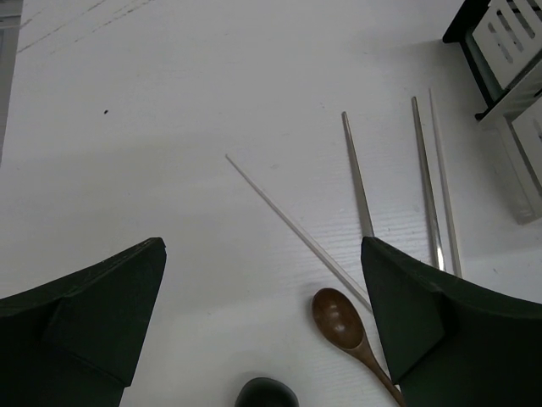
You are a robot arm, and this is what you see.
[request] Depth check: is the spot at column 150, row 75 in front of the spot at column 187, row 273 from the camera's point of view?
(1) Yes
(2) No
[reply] (2) No
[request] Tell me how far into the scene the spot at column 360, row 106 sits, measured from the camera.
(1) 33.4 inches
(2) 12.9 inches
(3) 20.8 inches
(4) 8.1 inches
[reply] (2) 12.9 inches
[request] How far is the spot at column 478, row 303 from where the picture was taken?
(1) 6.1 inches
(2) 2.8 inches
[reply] (2) 2.8 inches
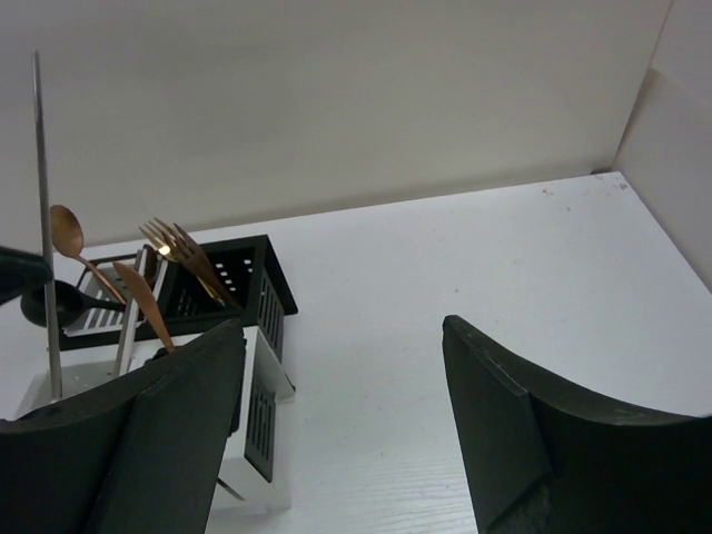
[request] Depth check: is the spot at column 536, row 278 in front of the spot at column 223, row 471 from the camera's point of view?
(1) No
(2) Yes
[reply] (1) No
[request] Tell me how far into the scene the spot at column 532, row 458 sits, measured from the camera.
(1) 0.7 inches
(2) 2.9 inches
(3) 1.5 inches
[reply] (2) 2.9 inches
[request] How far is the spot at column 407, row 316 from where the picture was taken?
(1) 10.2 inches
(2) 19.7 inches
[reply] (2) 19.7 inches
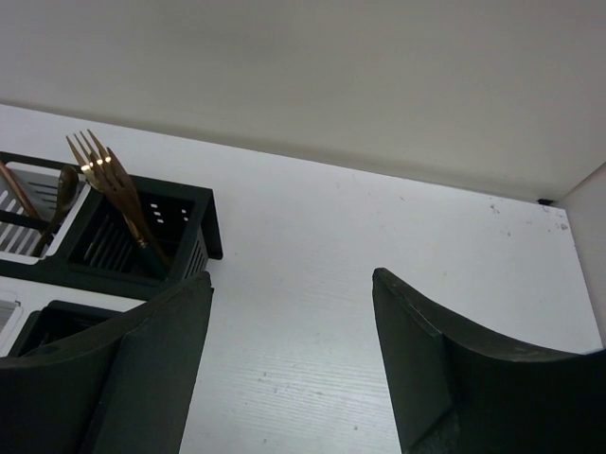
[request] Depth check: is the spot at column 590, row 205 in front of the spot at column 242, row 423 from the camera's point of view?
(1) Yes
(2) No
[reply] (2) No
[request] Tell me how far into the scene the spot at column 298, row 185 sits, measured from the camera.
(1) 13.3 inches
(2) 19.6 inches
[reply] (2) 19.6 inches
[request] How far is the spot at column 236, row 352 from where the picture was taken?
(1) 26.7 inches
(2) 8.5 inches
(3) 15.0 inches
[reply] (3) 15.0 inches
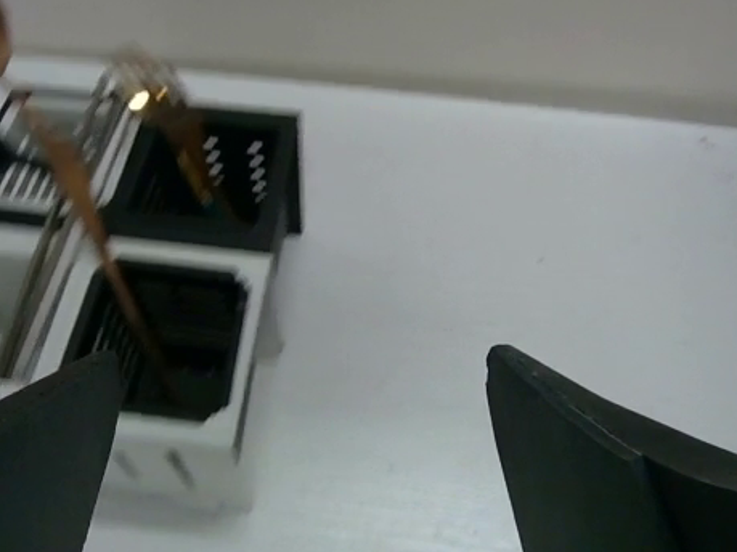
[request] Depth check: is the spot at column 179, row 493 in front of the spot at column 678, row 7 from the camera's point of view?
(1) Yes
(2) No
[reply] (1) Yes
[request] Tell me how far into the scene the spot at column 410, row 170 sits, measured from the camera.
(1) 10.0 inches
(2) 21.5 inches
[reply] (2) 21.5 inches
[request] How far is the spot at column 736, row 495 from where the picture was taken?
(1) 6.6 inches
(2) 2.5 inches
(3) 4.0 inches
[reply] (2) 2.5 inches
